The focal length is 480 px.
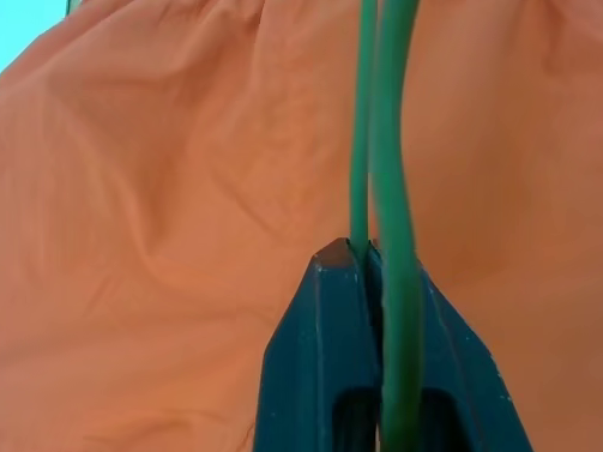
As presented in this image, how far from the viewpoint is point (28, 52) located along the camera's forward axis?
0.27m

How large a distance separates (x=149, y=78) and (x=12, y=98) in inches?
2.93

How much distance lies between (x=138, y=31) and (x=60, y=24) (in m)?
0.05

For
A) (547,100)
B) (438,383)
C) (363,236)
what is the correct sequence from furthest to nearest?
1. (547,100)
2. (363,236)
3. (438,383)

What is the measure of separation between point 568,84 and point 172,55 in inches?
7.87

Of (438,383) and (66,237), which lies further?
(66,237)

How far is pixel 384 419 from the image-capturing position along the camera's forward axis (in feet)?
0.20

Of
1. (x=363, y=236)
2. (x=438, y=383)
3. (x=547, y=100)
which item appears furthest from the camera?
(x=547, y=100)

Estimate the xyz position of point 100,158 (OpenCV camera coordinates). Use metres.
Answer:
(-0.109, -0.036, 0.259)

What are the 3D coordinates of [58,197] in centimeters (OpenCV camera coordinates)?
(-13.2, -1.6, 26.1)

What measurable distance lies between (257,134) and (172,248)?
73 millimetres

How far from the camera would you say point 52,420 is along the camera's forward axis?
0.794ft

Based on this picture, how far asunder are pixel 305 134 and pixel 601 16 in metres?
0.14

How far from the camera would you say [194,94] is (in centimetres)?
26.0

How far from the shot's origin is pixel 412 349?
0.06 m

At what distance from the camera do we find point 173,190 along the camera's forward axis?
25.3 cm

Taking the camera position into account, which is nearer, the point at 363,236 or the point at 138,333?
the point at 363,236

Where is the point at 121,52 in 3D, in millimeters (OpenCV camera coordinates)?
(-100, -97, 265)

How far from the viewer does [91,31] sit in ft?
0.88

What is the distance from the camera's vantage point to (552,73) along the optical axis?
208mm

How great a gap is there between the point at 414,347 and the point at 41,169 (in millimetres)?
258

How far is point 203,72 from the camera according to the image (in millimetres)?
260

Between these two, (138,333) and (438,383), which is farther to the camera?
(138,333)
